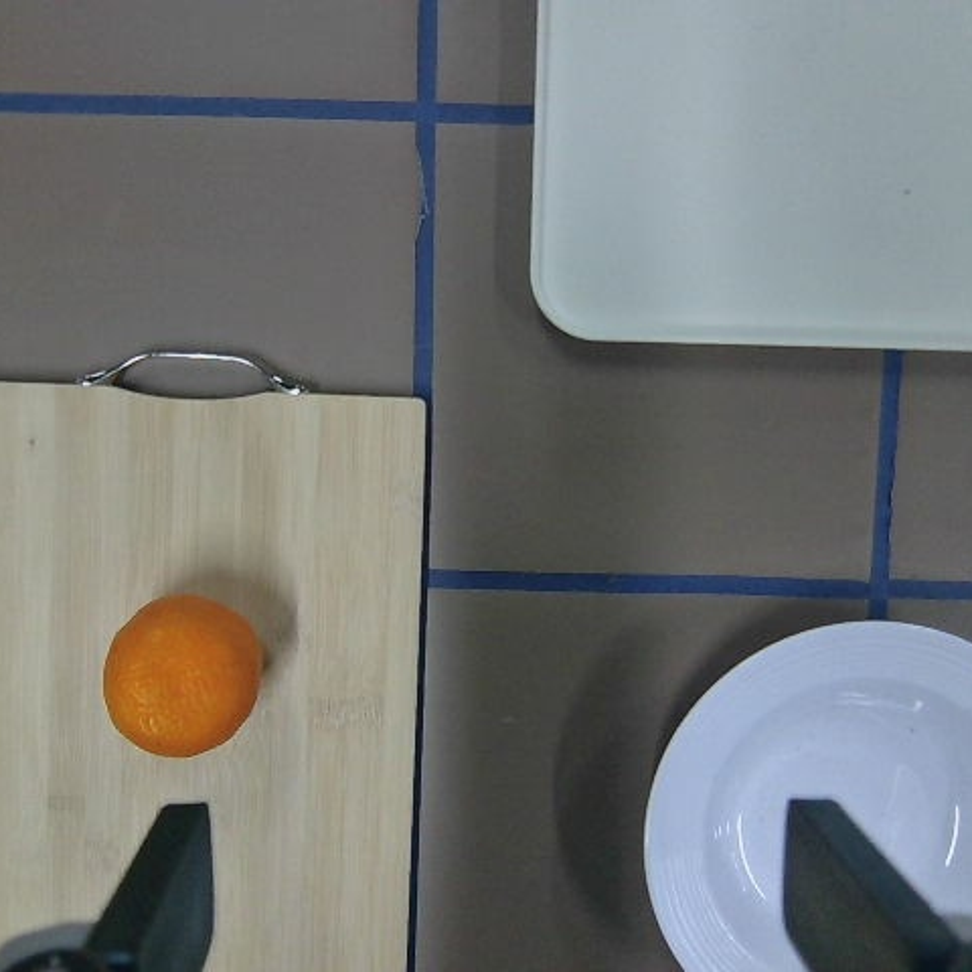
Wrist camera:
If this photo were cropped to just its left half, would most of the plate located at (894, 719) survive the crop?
no
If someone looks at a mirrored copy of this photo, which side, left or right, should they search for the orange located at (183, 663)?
right
